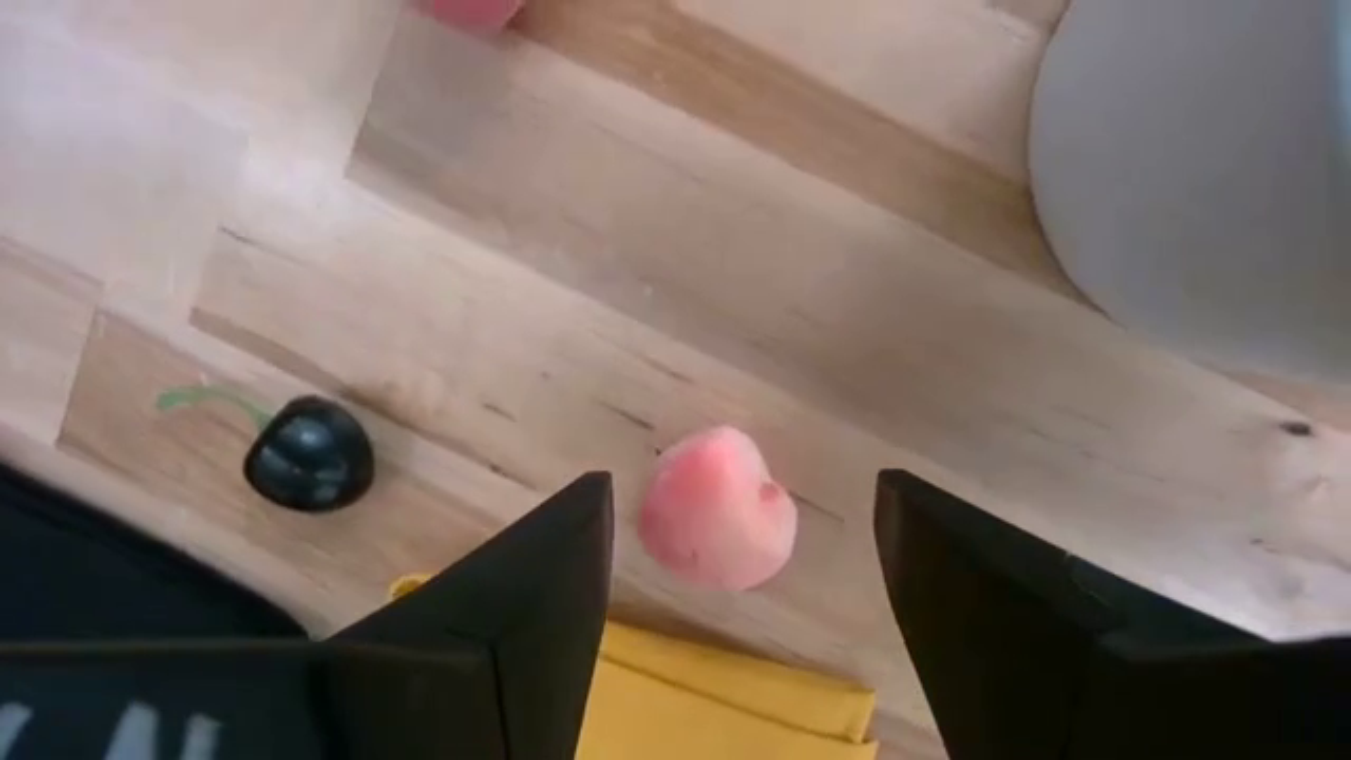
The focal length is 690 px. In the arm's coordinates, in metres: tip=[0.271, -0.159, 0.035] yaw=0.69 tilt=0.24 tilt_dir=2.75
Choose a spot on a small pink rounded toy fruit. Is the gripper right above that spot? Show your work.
Small pink rounded toy fruit: at (718, 507)
Going straight down, the gripper lands at: (757, 450)
Gap right in the image ≈ -0.007 m
Gap up in the image ≈ -0.010 m
Image right, in the arm's axes = (cos(yaw), sin(yaw)) = (cos(0.69), sin(0.69)) = (0.771, 0.637)
Image up, in the arm's axes = (-sin(yaw), cos(yaw)) = (-0.637, 0.771)
Move = gap right * image right + gap up * image up = -0.007 * (0.771, 0.637) + (-0.010) * (-0.637, 0.771) = (0.001, -0.012) m
New position = tip + move = (0.271, -0.159) + (0.001, -0.012) = (0.272, -0.171) m
Length of the move = sqrt(0.001^2 + (-0.012)^2) = 0.012 m
Lined up (within 0.02 m)? 0.012 < 0.02, so yes
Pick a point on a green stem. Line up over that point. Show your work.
Green stem: at (203, 393)
Going straight down, the gripper lands at: (757, 450)
Gap right in the image ≈ -0.129 m
Gap up in the image ≈ 0.008 m
Image right, in the arm's axes = (cos(yaw), sin(yaw)) = (cos(0.69), sin(0.69)) = (0.771, 0.637)
Image up, in the arm's axes = (-sin(yaw), cos(yaw)) = (-0.637, 0.771)
Move = gap right * image right + gap up * image up = -0.129 * (0.771, 0.637) + 0.008 * (-0.637, 0.771) = (-0.105, -0.076) m
New position = tip + move = (0.271, -0.159) + (-0.105, -0.076) = (0.166, -0.235) m
Length of the move = sqrt((-0.105)^2 + (-0.076)^2) = 0.130 m
Lined up before the move (within 0.02 m)? 0.130 >= 0.02, so no
